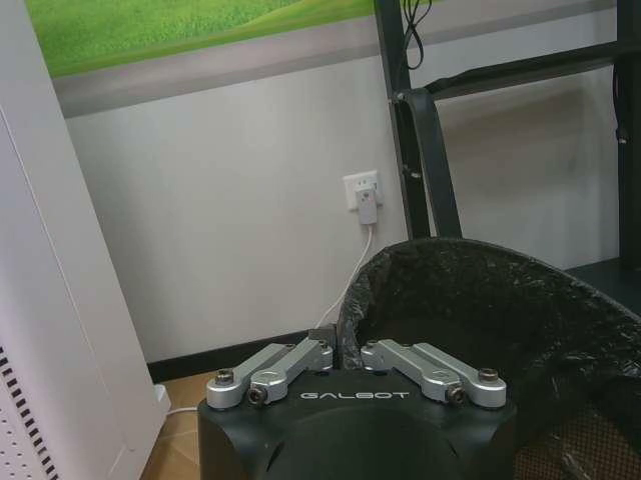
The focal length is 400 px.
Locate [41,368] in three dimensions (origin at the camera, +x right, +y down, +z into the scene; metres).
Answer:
(-0.341, 0.150, 0.479)

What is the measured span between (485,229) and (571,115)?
0.34 m

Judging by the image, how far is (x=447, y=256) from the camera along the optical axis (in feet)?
0.90

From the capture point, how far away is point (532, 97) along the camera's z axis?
94.3 cm

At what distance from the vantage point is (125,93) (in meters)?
0.88

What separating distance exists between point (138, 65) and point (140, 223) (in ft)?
1.18

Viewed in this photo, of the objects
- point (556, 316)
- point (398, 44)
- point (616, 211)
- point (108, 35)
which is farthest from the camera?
point (616, 211)

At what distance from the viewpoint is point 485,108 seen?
94.1 centimetres

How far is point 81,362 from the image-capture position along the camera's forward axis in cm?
55.7

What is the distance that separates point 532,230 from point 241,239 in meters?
0.75

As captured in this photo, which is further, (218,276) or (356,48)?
(218,276)

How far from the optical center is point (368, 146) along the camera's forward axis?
945 mm

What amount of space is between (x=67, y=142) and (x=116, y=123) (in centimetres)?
27.8

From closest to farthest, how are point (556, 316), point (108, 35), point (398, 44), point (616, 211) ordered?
1. point (556, 316)
2. point (398, 44)
3. point (108, 35)
4. point (616, 211)

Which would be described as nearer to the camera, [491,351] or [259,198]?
[491,351]

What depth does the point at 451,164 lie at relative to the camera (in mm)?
967

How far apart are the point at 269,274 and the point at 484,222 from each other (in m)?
0.57

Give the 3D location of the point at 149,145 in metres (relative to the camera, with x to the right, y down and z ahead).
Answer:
(-0.396, -0.233, 0.909)

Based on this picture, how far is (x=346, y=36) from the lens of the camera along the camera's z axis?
883 millimetres

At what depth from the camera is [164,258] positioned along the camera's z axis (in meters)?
0.98

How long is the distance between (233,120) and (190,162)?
14.2cm

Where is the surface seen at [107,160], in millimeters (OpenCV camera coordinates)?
(-495, -199, 911)
